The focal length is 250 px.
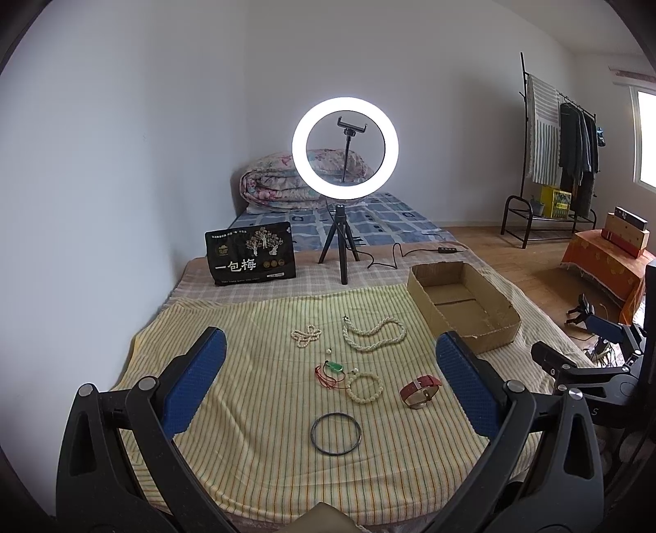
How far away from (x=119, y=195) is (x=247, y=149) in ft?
4.544

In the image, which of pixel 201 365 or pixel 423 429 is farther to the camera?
pixel 423 429

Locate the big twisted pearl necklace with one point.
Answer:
(373, 338)

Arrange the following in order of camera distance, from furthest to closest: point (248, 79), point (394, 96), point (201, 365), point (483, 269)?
point (394, 96)
point (248, 79)
point (483, 269)
point (201, 365)

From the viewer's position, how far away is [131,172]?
41.9cm

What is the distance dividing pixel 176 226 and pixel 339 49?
1672 millimetres

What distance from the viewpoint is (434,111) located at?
1.607 meters

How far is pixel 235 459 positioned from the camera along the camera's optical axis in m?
0.235

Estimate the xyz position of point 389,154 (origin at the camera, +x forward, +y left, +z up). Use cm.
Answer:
(56.5, -14.7, 25.3)

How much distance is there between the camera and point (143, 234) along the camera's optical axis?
48.6 cm

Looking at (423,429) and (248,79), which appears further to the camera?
(248,79)

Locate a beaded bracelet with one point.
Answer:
(364, 388)

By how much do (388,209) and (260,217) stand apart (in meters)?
0.705

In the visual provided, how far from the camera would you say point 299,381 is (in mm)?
371

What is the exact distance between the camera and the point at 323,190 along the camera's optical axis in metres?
0.609

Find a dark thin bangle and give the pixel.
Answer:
[335, 433]

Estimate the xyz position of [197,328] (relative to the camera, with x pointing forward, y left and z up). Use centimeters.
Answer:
(47.3, 27.8, -14.7)

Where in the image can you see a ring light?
(345,142)

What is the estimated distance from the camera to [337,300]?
57.3 centimetres

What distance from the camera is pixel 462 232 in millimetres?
1907

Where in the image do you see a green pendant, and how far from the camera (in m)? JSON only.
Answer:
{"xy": [334, 367], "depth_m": 0.393}

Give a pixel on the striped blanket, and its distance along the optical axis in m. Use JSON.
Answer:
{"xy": [254, 410], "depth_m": 0.316}

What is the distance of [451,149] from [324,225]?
55.37 inches
